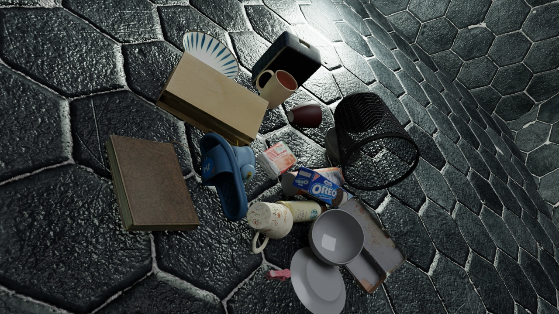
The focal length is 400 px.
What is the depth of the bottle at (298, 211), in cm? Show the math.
Opposite edges: (275, 202), (326, 209)
Actual size ≈ 13.1 cm
Size in the image = sqrt((326 - 275)^2 + (209 - 202)^2) = 51 px
Distance = focal length * actual size / size in the image = 400 * 13.1 / 51 = 102.7 cm
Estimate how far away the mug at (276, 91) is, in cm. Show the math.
Opposite edges: (259, 96), (291, 74)
Actual size ≈ 11.6 cm
Size in the image = sqrt((291 - 259)^2 + (96 - 74)^2) = 39 px
Distance = focal length * actual size / size in the image = 400 * 11.6 / 39 = 119.0 cm
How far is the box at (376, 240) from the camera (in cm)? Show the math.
Opposite edges: (338, 206), (390, 274)
Actual size ≈ 22.0 cm
Size in the image = sqrt((390 - 338)^2 + (274 - 206)^2) = 86 px
Distance = focal length * actual size / size in the image = 400 * 22.0 / 86 = 102.3 cm
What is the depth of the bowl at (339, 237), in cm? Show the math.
Opposite edges: (336, 209), (336, 265)
Actual size ≈ 13.9 cm
Size in the image = 265 - 209 = 56 px
Distance = focal length * actual size / size in the image = 400 * 13.9 / 56 = 99.3 cm
